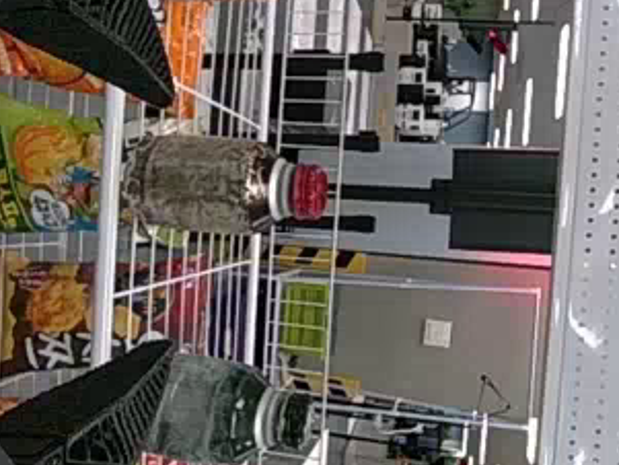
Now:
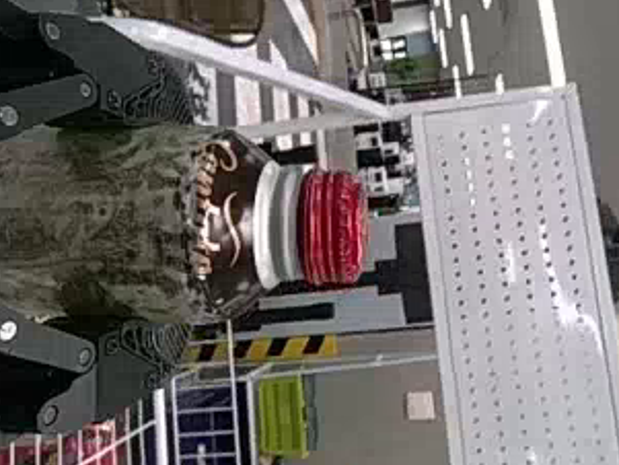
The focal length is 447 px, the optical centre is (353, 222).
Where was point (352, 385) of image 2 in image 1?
[375, 303]
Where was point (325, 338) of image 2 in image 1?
[356, 255]
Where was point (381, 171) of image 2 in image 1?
[419, 110]
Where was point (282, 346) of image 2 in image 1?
[312, 255]
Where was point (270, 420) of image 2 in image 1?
[294, 321]
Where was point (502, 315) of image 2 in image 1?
out of view
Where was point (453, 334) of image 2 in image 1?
[577, 219]
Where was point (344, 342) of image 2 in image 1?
[373, 262]
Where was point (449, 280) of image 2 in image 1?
[584, 164]
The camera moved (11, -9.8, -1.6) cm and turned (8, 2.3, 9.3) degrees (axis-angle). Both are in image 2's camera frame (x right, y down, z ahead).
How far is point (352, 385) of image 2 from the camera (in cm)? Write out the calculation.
Same point in image 1: (375, 303)
Lens distortion: small
Without the rotation = (375, 303) rotated by (-8, -2.3, -9.3) degrees = (376, 366)
Shift in x = 376 - 352 = 24 px
Pixels from centre = 376 - 353 = 23 px
Depth = (focal length × move right - pixels from centre × move ahead) / shift = (447 × 11 - 23 × (-1.6)) / 24 = (4917 - (-36.8)) / 24 = 4953.8 / 24 = 206.4 cm
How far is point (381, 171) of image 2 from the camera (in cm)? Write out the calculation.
Same point in image 1: (419, 110)
Lens distortion: small
Without the rotation = (419, 110) rotated by (-8, -2.3, -9.3) degrees = (386, 167)
Shift in x = 386 - 381 = 5 px, too small to triangulate
Estimated depth ≈ 890.6 cm
